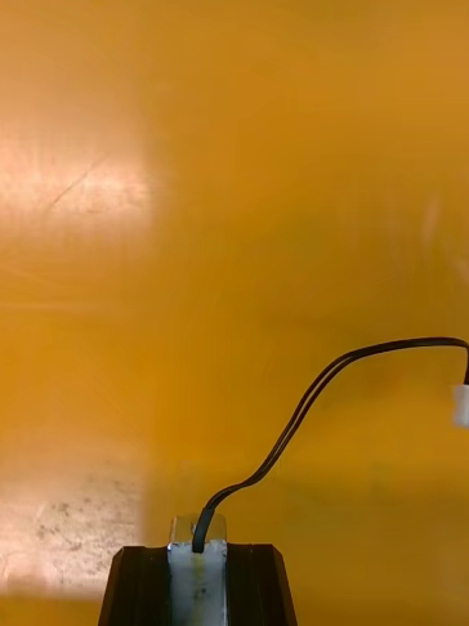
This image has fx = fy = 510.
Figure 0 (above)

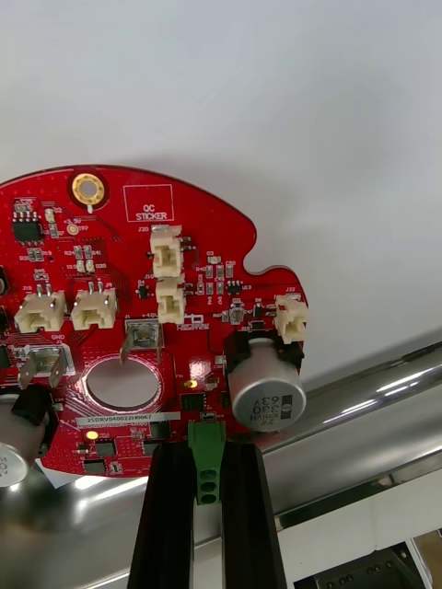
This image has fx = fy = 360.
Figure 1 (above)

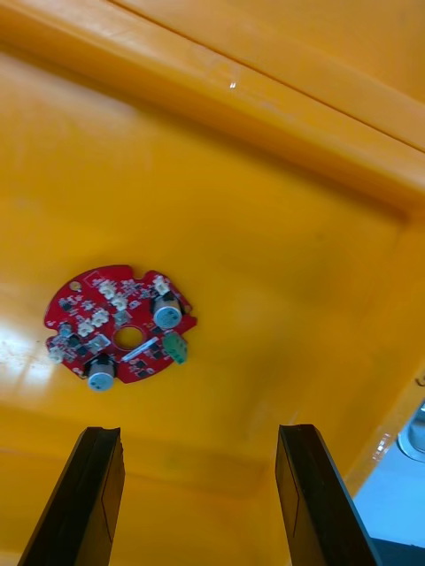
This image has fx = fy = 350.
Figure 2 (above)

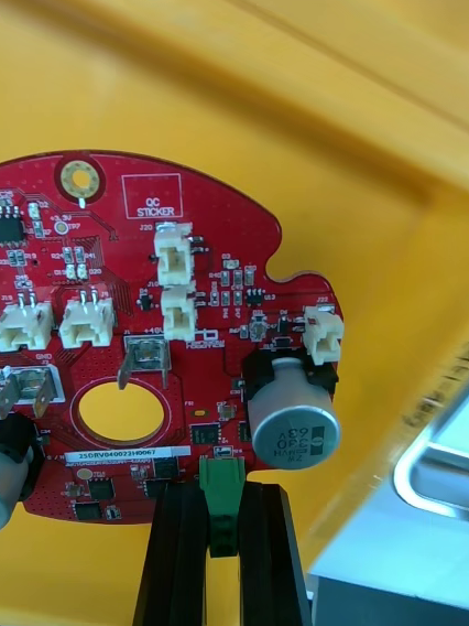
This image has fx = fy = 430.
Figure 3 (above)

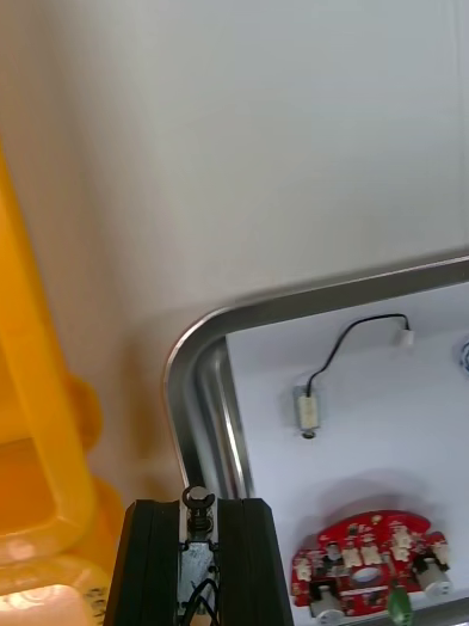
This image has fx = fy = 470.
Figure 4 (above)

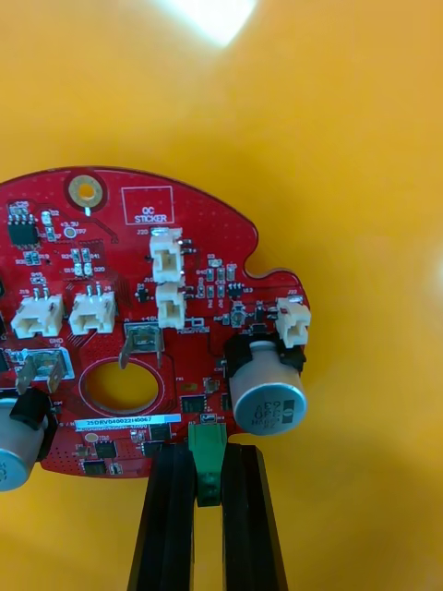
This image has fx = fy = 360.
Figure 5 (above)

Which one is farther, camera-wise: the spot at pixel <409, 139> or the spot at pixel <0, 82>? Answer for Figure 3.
spot at pixel <0, 82>
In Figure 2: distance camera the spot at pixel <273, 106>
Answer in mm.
134
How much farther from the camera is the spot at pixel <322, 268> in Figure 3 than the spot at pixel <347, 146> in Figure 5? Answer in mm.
137
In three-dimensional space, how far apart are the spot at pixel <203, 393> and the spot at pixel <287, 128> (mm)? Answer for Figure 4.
132
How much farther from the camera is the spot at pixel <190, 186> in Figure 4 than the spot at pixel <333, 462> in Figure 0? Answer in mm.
92
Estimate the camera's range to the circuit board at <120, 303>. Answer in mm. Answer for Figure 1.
95
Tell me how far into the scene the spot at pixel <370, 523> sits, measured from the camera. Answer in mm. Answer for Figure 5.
123
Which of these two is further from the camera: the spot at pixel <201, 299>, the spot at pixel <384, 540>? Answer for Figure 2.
spot at pixel <384, 540>
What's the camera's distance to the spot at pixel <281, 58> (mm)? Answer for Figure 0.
106
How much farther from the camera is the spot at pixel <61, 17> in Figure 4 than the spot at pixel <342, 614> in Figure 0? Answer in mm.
56
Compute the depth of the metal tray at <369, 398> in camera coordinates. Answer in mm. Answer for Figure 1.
140
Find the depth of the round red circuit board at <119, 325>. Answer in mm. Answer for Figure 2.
221
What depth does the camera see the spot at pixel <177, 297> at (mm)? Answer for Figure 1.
88
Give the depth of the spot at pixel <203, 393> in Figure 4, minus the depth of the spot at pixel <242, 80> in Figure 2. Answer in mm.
102
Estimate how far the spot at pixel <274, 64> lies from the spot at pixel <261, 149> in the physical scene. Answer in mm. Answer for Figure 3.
71
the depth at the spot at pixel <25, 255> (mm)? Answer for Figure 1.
88
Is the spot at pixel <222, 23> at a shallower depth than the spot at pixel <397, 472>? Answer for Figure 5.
Yes
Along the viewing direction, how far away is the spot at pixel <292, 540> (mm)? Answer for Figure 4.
279
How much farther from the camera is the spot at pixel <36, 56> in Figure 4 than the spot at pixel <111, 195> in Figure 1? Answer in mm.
111
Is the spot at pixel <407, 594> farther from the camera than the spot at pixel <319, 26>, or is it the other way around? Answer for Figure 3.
spot at pixel <407, 594>
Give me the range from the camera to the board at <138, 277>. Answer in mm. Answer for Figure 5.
75
